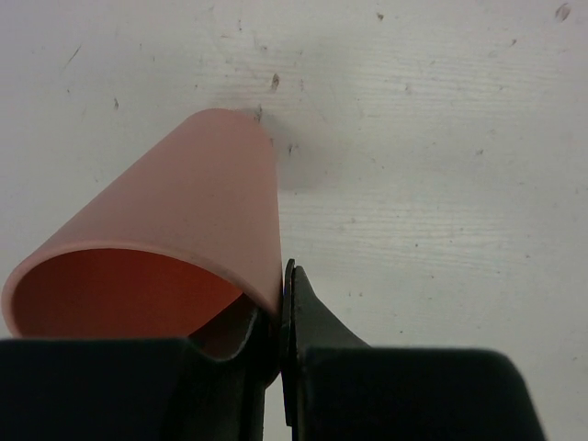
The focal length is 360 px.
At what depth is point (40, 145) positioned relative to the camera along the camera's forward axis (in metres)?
0.25

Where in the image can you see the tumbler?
[184, 230]

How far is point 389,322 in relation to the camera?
0.904 ft

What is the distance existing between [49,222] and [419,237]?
278 millimetres

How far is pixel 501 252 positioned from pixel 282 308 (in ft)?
0.65

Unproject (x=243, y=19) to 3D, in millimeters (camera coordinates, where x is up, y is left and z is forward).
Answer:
(120, 33, 209)

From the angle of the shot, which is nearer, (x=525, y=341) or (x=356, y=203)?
(x=356, y=203)

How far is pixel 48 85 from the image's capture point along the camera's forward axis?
23.5cm

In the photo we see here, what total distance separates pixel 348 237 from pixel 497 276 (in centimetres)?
11.0

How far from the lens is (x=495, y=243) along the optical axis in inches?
9.62

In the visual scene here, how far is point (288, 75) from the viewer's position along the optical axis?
21.8cm

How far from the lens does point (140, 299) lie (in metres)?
0.15

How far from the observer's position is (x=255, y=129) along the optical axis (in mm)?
219

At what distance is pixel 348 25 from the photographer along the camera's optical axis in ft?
0.67

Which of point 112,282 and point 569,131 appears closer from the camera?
point 112,282

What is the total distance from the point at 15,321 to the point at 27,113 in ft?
0.68

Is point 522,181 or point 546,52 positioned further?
point 522,181

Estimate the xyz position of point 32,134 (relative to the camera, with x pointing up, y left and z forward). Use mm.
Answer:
(62, 188, 249)
